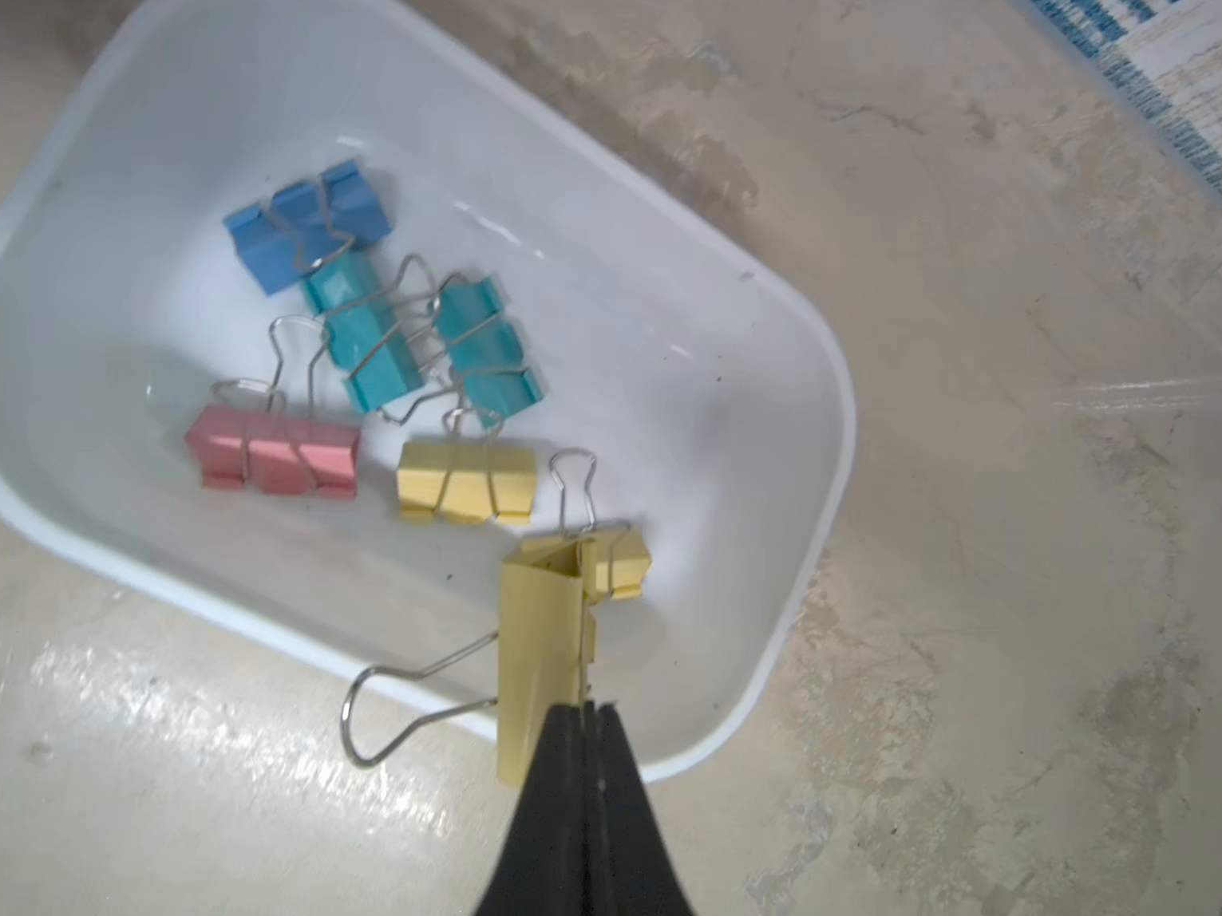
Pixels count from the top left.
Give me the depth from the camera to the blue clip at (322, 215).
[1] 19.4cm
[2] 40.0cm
[1] 19.4cm
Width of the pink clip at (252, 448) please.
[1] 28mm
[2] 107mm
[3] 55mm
[1] 28mm
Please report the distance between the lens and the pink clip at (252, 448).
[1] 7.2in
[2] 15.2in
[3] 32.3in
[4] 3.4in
[1] 7.2in
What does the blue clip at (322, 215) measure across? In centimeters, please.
2.9cm.
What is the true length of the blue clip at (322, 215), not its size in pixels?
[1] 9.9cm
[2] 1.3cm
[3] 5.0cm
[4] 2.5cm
[3] 5.0cm
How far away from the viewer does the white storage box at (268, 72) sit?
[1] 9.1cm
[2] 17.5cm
[2] 17.5cm
